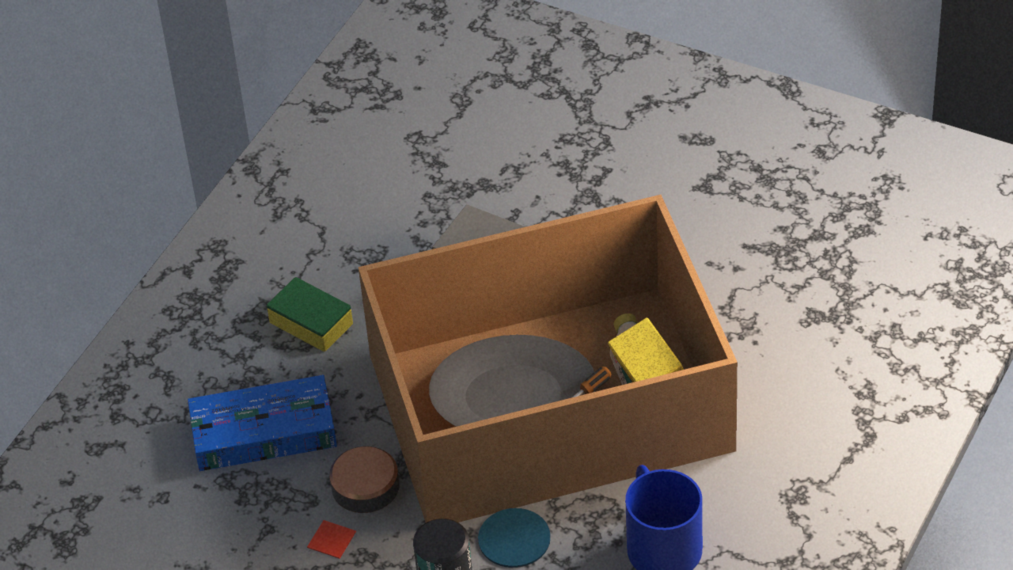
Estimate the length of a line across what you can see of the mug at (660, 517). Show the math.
Real size: about 9.0 cm
Endpoints: (626, 517), (702, 517)
Apparent size = 702 - 626 = 76 px
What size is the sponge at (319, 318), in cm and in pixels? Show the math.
Real size: about 10.4 cm
Endpoints: (276, 295), (344, 332)
Apparent size = sqrt((344 - 276)^2 + (332 - 295)^2) = 77 px
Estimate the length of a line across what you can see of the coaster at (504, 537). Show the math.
Real size: about 8.8 cm
Endpoints: (478, 537), (550, 537)
Apparent size = 550 - 478 = 72 px
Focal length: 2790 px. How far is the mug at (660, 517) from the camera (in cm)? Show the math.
Depth = focal length * real size / apparent size = 2790 * 9.0 / 76 = 330.4 cm
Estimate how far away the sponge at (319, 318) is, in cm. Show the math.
Depth = focal length * real size / apparent size = 2790 * 10.4 / 77 = 376.8 cm
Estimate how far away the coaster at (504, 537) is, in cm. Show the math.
Depth = focal length * real size / apparent size = 2790 * 8.8 / 72 = 341.0 cm
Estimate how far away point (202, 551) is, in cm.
342.8
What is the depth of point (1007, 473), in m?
4.494
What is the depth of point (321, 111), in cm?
395.0
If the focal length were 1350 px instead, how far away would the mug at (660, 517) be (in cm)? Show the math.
Depth = focal length * real size / apparent size = 1350 * 9.0 / 76 = 159.9 cm
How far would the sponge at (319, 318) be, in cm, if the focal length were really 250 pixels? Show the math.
Depth = focal length * real size / apparent size = 250 * 10.4 / 77 = 33.8 cm
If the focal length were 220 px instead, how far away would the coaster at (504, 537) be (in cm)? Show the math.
Depth = focal length * real size / apparent size = 220 * 8.8 / 72 = 26.9 cm
